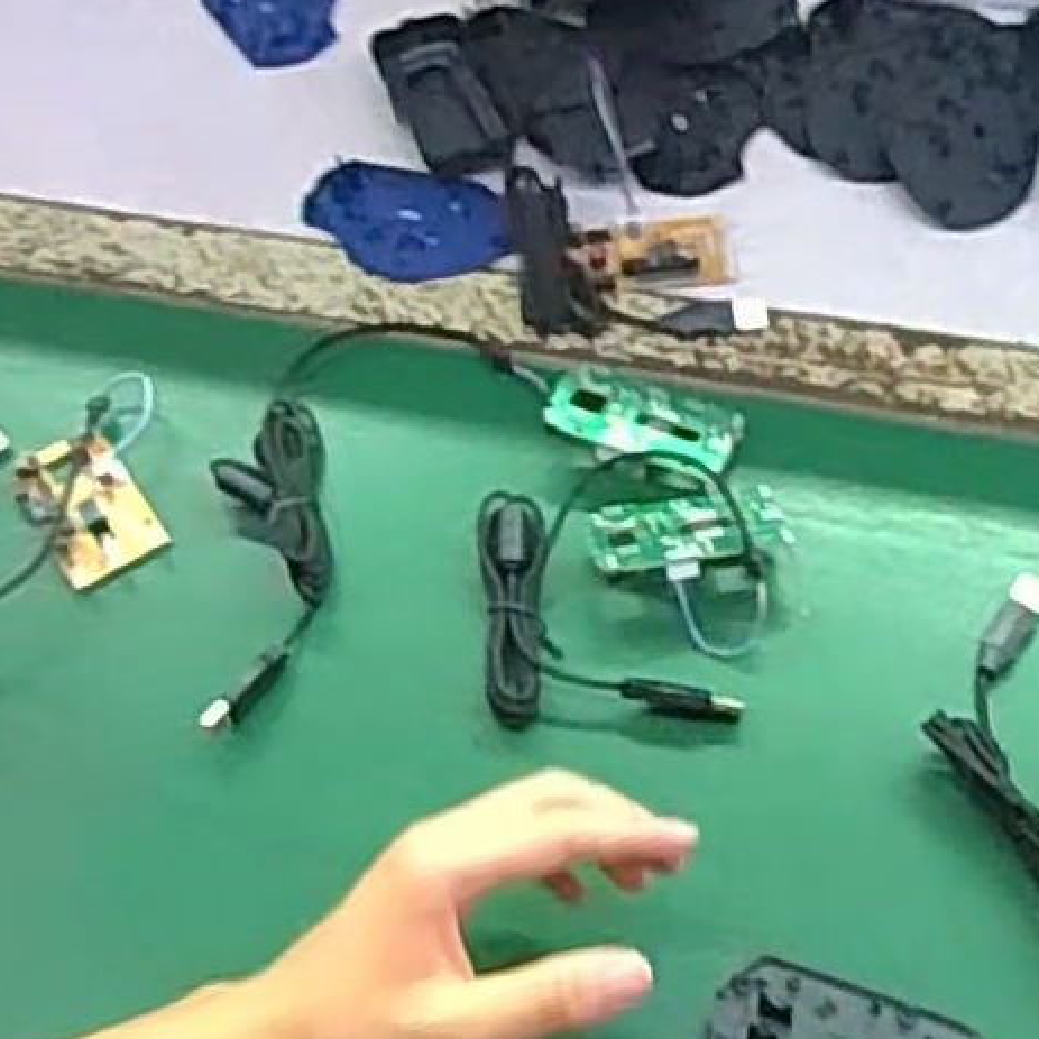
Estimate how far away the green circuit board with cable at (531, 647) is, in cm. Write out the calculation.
Opposite edges: (482, 585), (769, 585)
Actual size ≈ 11.4 cm
Size in pixels = 769 - 482 = 287 px
Focal length ≈ 1530 px
Distance from the camera = focal length * actual size / size in pixels = 1530 * 11.4 / 287 = 60.8 cm
